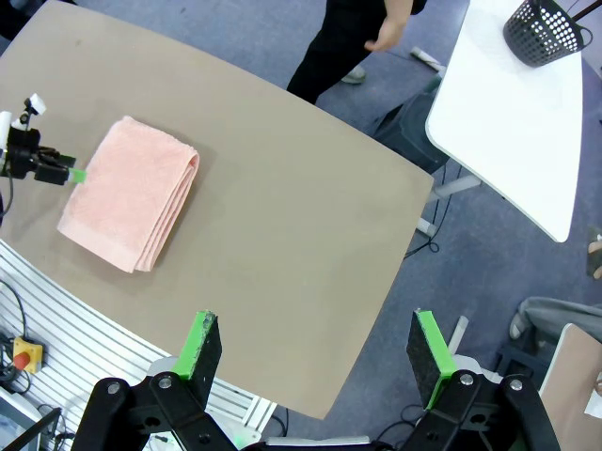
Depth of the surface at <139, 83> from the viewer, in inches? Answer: 25.5 inches.
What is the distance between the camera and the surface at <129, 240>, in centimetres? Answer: 56.5 centimetres.
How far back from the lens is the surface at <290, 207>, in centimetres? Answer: 68.3 centimetres.
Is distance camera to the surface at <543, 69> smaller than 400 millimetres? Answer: No.
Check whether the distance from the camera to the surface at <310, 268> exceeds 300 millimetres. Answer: Yes.
